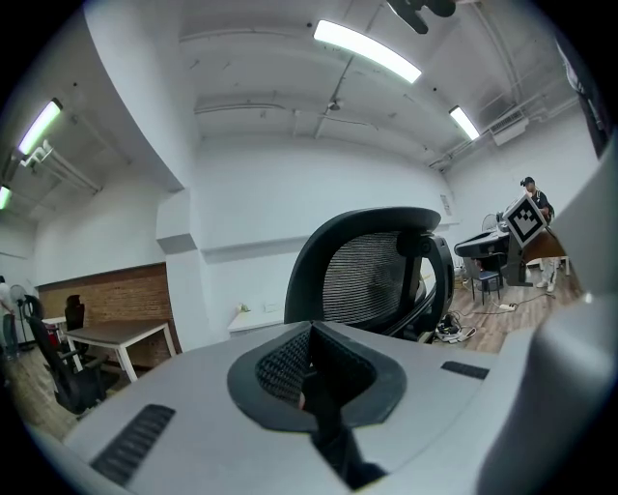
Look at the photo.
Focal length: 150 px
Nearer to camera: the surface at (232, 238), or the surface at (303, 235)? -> surface at (232, 238)
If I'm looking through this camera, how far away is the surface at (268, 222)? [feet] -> 5.3
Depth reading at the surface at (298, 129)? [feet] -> 6.1
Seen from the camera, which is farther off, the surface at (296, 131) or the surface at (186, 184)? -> surface at (296, 131)
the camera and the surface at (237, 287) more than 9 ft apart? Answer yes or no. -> no
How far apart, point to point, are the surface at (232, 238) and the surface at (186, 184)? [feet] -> 2.7
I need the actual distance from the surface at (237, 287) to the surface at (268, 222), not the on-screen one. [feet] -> 2.7
